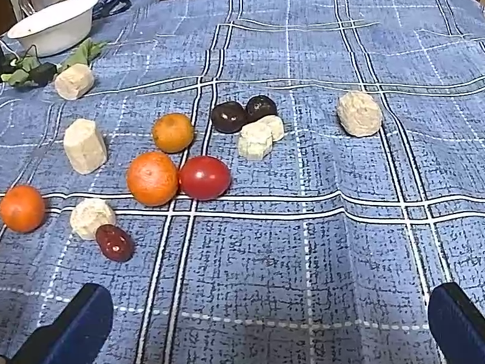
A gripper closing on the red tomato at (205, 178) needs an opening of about 34mm.
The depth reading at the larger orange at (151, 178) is 228mm.
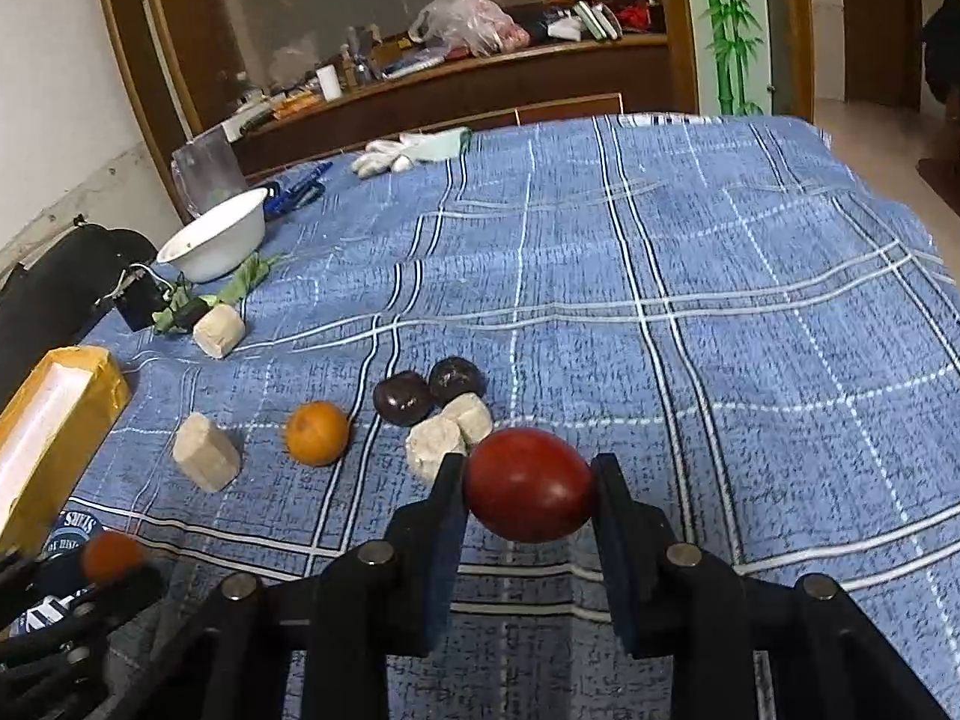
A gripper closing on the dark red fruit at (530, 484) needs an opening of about 31mm.
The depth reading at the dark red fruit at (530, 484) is 101mm.
